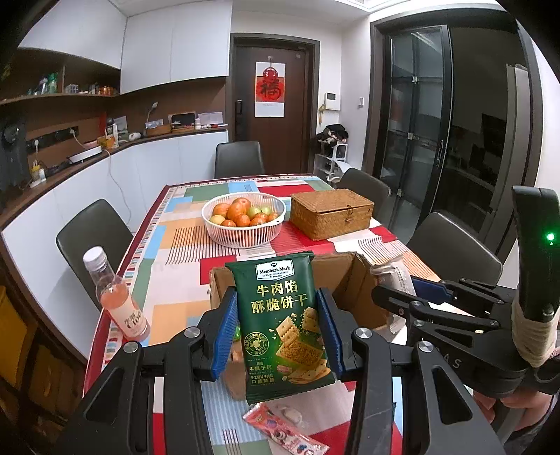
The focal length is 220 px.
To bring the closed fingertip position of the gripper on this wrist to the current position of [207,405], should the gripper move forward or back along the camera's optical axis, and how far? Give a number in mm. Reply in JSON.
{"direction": "forward", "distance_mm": 111}

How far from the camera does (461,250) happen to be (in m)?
0.506

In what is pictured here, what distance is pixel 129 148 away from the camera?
55.41 inches

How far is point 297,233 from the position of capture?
0.664 metres

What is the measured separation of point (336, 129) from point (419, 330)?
2.395m

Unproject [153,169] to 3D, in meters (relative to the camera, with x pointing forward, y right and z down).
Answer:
(1.680, -1.148, -0.631)

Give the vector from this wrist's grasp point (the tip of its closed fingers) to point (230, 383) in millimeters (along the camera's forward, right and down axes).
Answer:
(72, -54, 132)

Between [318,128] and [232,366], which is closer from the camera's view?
[232,366]

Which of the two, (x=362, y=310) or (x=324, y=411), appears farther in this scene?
(x=362, y=310)

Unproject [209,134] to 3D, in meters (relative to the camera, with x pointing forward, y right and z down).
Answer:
(1.691, -0.605, -0.922)

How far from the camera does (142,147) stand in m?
1.543

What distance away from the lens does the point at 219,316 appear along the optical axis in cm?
9.2

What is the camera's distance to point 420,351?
61 mm

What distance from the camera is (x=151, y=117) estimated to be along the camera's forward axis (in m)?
1.629

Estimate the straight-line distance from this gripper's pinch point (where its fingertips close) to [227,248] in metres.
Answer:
0.479

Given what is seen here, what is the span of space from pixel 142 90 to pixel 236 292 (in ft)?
7.416

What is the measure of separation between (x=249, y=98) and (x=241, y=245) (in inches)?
82.19

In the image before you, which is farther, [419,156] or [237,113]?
[237,113]

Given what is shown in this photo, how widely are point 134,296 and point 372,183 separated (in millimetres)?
957

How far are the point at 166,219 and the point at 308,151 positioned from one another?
79.46 inches

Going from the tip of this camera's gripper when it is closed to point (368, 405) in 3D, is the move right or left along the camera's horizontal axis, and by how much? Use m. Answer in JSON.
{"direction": "right", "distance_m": 0.026}

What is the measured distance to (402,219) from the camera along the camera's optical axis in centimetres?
166.2

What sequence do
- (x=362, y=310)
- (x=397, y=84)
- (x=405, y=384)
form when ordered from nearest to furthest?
(x=405, y=384), (x=362, y=310), (x=397, y=84)

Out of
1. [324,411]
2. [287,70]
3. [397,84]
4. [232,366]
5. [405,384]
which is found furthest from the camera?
[287,70]

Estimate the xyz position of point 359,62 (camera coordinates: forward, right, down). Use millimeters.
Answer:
(1494, 823, -1754)

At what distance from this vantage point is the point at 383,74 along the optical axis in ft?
4.428

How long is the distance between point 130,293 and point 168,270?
0.654 feet
